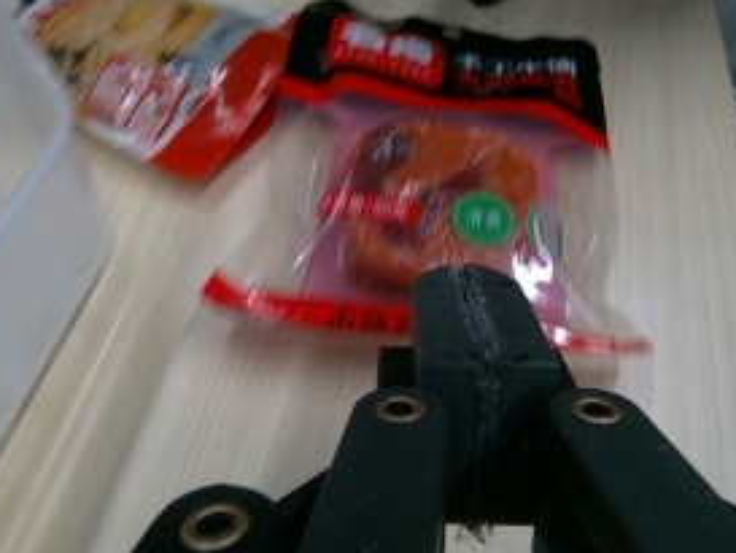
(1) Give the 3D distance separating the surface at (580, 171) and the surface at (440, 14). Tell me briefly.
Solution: About 9.8 cm apart.
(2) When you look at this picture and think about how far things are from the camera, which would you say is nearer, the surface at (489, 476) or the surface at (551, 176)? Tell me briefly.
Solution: Closer: the surface at (489, 476)
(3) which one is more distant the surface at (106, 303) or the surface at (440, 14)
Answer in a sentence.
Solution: My answer is the surface at (440, 14).
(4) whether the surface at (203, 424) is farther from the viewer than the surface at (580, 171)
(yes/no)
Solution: No.
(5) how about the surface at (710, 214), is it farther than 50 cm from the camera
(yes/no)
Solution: No.
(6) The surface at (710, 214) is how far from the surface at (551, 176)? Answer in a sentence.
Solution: That's roughly 6.2 cm.
